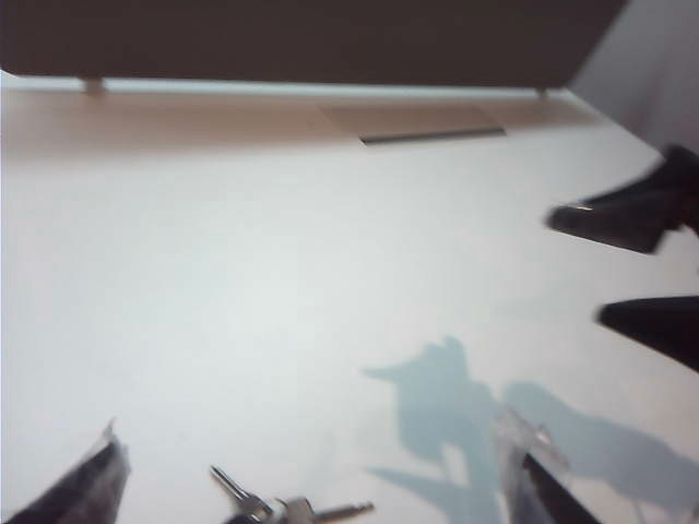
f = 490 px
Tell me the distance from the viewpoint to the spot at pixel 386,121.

795 mm, roughly.

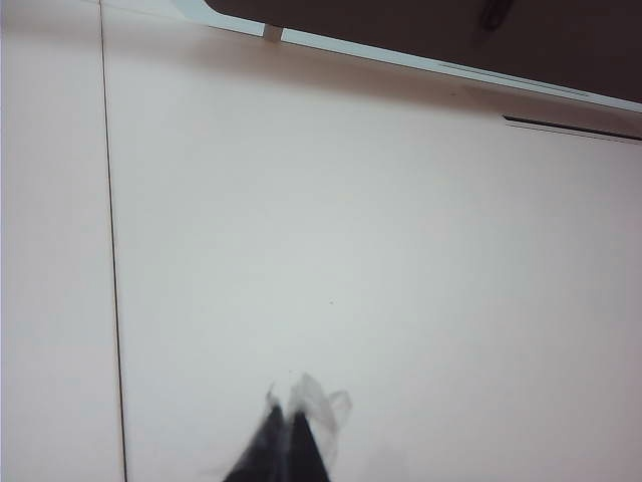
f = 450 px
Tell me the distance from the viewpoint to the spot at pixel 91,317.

230 mm, roughly.

